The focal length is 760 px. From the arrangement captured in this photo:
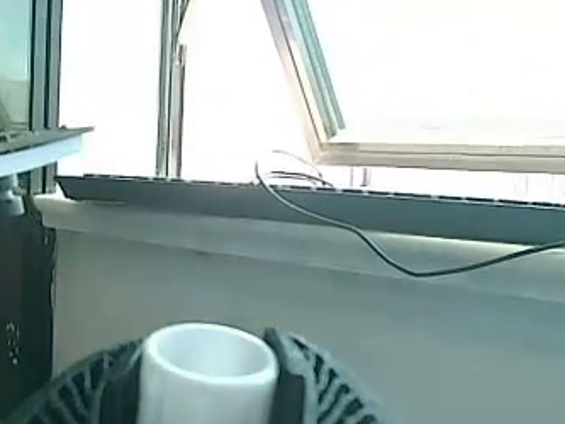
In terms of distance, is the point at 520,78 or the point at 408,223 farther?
the point at 520,78

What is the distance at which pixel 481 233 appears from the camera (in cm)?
46.8

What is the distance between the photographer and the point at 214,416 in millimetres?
105

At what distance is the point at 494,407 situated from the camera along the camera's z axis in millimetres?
497

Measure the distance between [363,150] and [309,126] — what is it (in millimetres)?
78

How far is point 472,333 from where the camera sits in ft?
1.65

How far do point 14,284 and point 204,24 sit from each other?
1.256ft

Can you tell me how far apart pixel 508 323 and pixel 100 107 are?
1.864 feet

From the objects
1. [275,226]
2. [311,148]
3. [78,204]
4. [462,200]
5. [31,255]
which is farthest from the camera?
[311,148]

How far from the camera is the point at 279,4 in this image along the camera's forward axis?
0.86 m

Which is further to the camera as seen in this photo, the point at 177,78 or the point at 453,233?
the point at 177,78

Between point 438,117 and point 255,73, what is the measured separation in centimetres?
26.2

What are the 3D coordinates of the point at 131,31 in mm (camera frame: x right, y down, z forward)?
(-179, -214, 898)

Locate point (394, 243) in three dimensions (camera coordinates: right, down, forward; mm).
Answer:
(71, 20, 492)

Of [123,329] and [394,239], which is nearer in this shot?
[394,239]

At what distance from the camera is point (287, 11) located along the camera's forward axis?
86.3 cm

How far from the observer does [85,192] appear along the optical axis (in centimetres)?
66.4

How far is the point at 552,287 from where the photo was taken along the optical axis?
437mm

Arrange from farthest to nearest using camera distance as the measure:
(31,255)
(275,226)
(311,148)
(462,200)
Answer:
(311,148) → (31,255) → (275,226) → (462,200)

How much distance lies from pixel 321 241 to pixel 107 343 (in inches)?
11.23

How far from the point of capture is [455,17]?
0.76 meters

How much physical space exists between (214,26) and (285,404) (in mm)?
864

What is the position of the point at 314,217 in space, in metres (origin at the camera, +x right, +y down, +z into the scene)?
(0.022, 0.004, 0.529)
